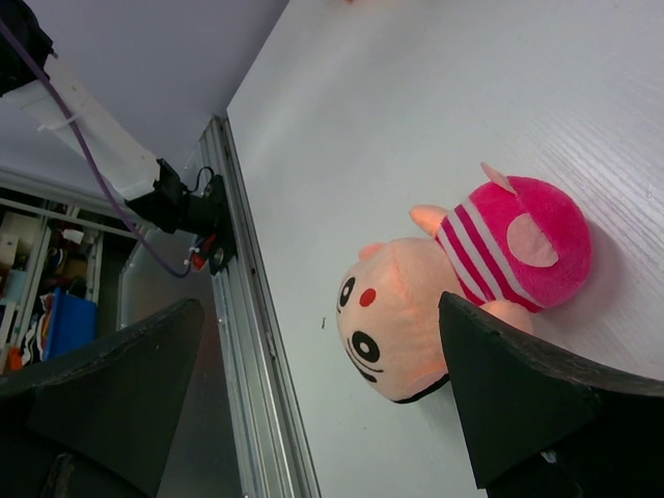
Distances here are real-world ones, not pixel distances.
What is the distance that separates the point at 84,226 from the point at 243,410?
2.37m

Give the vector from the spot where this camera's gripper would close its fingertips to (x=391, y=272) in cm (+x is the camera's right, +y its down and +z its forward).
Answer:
(4.0, -0.7, 10.2)

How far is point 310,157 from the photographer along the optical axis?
1.753 feet

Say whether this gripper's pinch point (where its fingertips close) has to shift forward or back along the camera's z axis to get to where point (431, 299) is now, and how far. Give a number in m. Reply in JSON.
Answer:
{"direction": "forward", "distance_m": 0.093}

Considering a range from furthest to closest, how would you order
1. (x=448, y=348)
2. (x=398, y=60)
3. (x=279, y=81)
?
(x=279, y=81), (x=398, y=60), (x=448, y=348)

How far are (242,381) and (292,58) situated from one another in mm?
495

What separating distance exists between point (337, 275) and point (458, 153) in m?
0.17

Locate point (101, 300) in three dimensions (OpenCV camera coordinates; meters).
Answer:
(-1.213, 0.251, 2.119)

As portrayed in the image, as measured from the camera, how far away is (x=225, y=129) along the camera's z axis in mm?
825

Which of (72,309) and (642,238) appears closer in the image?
(642,238)

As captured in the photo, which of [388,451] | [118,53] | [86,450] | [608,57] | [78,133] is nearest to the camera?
[86,450]

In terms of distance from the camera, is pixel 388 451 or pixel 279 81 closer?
pixel 388 451

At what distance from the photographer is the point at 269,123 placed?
0.66 m

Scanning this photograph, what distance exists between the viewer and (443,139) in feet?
1.21

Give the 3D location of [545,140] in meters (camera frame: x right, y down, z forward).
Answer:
(0.152, -0.080, 0.293)

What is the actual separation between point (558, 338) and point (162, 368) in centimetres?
23.6

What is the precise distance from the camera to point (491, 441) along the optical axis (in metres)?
0.10

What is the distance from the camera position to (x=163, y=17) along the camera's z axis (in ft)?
2.31

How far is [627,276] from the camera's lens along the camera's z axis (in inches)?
9.22

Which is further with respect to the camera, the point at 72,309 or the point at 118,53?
the point at 72,309

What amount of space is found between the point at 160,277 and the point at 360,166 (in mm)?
620

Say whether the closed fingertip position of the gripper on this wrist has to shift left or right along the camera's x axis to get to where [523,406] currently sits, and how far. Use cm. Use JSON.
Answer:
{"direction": "right", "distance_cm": 4.4}

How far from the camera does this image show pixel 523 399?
8.3 cm

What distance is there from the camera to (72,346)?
5.478 ft

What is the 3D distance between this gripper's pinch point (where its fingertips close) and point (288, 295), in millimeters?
351

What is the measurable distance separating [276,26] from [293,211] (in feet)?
1.37

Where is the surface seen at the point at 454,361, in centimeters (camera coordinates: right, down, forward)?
(3.8, 3.5, 12.9)
